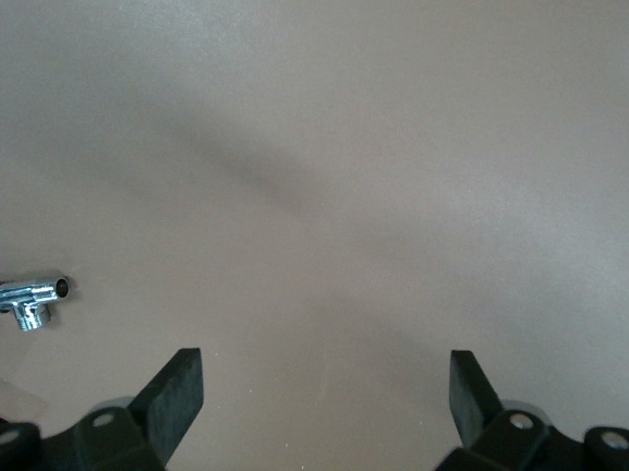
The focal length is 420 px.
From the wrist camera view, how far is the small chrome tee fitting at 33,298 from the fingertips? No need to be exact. 27 centimetres.
